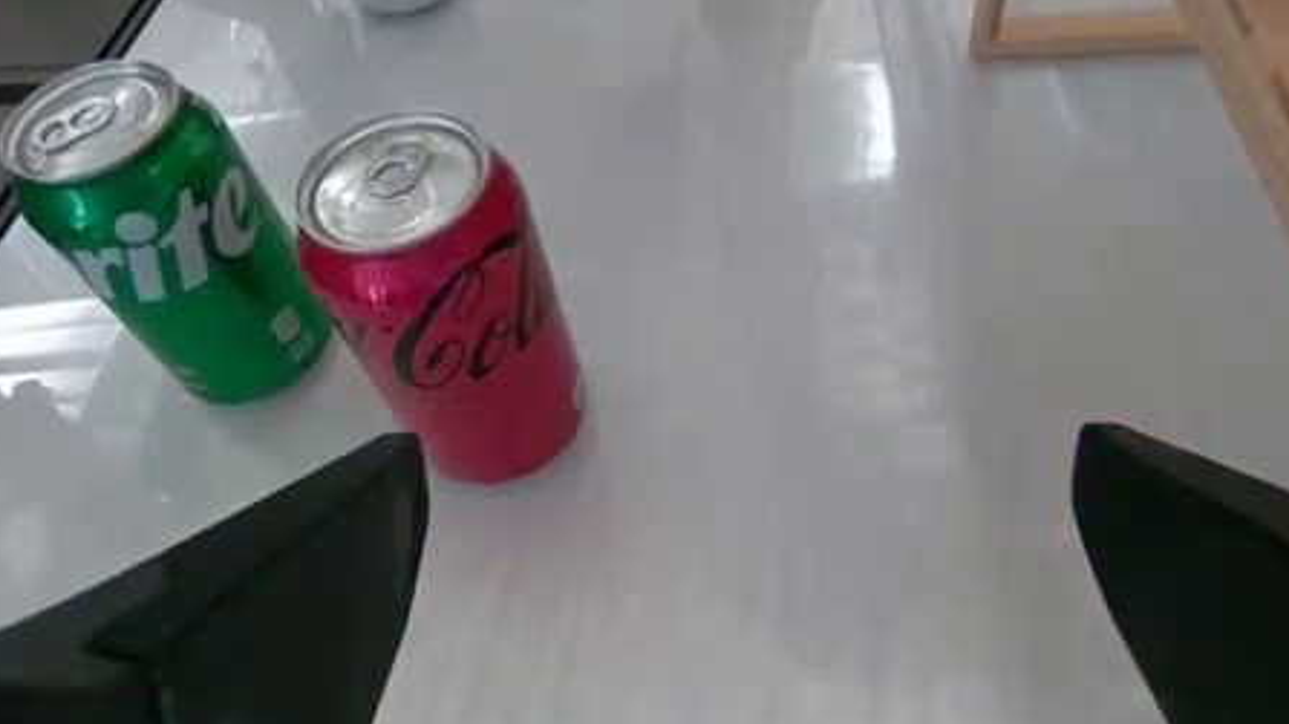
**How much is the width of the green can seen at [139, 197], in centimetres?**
6.4

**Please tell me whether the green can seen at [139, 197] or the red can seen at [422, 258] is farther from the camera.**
green can

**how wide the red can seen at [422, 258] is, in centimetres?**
6.0

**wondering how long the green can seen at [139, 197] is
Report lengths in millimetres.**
129

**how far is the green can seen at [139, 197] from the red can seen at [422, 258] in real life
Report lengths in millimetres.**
105

